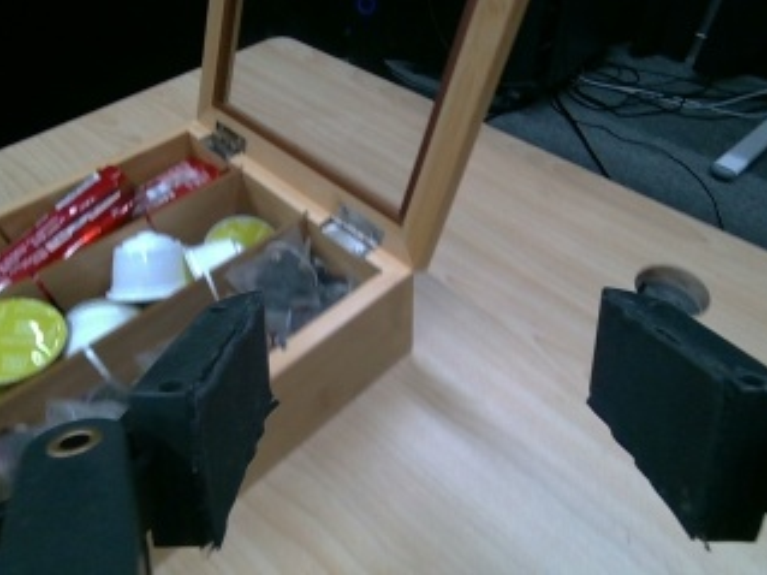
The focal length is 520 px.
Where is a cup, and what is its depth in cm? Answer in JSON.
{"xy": [147, 268], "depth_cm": 29.5}
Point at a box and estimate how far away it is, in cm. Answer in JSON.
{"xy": [366, 229], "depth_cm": 30.2}
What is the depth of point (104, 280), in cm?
31.7
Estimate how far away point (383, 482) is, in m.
0.282
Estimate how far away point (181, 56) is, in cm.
148.1
